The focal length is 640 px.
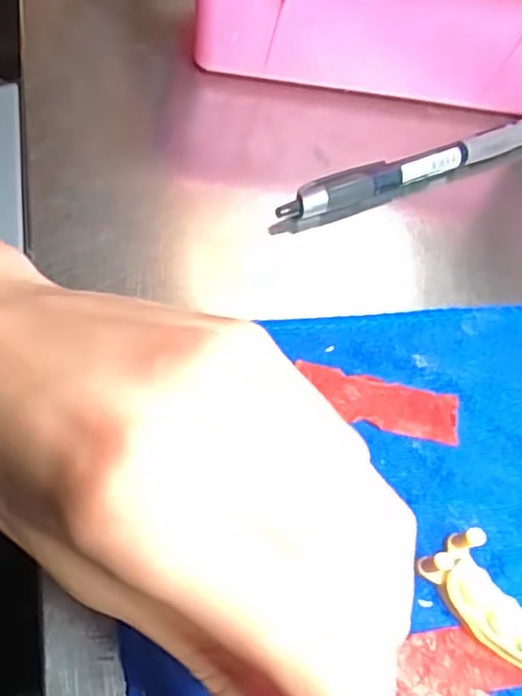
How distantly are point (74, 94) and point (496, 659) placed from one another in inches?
10.68

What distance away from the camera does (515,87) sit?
31.0 centimetres

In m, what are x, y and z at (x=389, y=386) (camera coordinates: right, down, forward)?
(0.043, 0.015, 0.246)

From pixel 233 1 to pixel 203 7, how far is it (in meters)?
0.01

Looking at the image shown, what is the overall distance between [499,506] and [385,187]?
134mm

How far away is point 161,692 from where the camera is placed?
0.619 feet

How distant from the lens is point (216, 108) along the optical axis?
0.977 feet

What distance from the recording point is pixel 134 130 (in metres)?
0.28

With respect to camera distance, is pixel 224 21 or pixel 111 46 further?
pixel 111 46

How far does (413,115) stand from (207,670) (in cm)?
26.2

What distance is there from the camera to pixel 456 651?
21.2cm

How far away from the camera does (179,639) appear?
5.31 inches

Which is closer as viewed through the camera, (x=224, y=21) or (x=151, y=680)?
(x=151, y=680)

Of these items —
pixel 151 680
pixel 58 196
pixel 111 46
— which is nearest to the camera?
pixel 151 680

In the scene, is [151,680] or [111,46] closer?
[151,680]

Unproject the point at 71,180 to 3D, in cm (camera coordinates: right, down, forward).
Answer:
(-8.0, -6.9, 26.1)

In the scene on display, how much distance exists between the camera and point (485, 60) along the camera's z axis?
0.971 ft

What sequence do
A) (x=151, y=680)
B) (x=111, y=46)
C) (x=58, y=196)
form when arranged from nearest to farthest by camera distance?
(x=151, y=680) → (x=58, y=196) → (x=111, y=46)

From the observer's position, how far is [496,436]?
250mm

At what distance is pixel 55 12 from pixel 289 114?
0.13 meters

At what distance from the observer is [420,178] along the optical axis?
29.2cm

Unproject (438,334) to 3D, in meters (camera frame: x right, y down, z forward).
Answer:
(0.064, -0.004, 0.263)
